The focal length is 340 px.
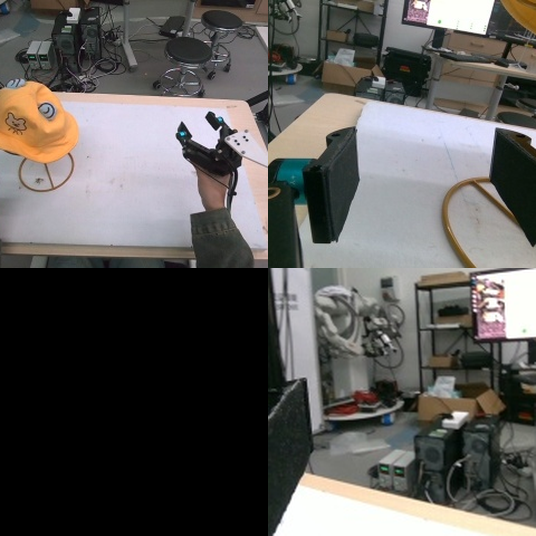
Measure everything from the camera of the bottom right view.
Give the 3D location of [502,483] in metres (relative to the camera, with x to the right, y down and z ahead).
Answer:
(0.558, 0.452, 1.922)

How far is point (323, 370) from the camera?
10.517 ft

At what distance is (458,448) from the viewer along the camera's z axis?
5.985 ft

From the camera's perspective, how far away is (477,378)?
322.8cm

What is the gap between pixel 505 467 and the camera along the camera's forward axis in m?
2.107

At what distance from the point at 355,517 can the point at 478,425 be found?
144.6cm

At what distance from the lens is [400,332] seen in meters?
3.544

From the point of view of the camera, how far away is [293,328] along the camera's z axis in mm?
2389

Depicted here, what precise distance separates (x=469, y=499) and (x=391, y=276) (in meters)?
2.582

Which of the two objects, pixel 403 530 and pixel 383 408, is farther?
pixel 383 408

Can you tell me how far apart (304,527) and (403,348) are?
3.174 m

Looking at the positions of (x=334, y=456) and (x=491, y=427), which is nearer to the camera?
(x=491, y=427)

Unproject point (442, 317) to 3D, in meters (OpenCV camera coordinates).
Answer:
(0.408, -0.849, 3.378)

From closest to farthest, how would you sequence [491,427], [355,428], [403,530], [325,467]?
1. [403,530]
2. [491,427]
3. [325,467]
4. [355,428]

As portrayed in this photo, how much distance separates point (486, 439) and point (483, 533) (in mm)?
1330

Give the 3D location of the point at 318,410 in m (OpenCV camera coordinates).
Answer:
(-0.659, 0.060, 2.709)

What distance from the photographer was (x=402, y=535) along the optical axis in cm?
47.3

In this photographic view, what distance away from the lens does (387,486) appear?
6.402 ft

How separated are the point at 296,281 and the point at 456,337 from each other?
1719 millimetres

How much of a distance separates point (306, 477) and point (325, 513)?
7.17 inches

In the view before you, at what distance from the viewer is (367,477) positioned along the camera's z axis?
2.146 metres

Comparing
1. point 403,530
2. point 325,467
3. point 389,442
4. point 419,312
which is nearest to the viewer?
point 403,530

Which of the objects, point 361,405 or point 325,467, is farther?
point 361,405
